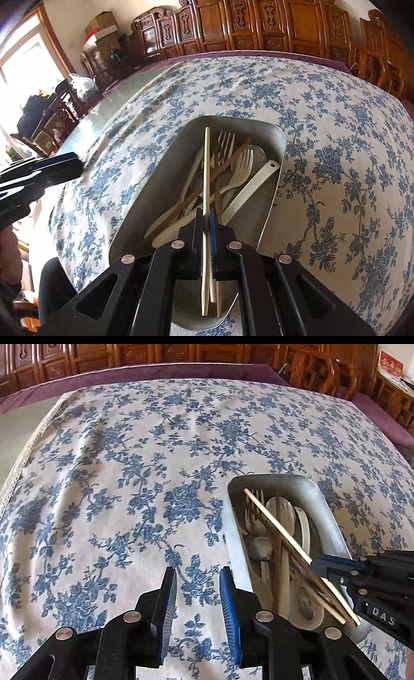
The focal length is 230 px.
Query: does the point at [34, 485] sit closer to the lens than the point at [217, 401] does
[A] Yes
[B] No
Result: A
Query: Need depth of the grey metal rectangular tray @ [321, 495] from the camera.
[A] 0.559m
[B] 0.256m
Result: B
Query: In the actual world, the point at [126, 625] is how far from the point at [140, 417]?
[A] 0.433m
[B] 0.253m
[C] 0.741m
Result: A
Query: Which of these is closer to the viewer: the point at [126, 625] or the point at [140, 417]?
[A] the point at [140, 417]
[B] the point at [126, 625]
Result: B
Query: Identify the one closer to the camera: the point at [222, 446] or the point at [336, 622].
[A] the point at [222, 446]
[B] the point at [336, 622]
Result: B
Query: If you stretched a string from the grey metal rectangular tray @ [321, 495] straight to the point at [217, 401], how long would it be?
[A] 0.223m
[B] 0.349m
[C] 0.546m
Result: B
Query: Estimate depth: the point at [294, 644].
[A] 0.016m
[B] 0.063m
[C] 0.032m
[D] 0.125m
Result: B
